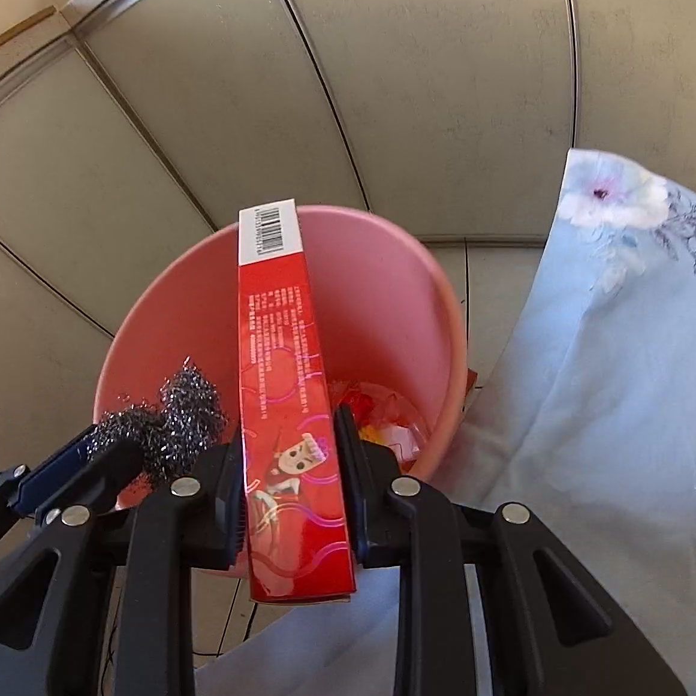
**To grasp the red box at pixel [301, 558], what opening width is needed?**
23 mm.

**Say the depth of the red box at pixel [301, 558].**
69 mm.

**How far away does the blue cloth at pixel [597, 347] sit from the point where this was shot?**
125 mm.

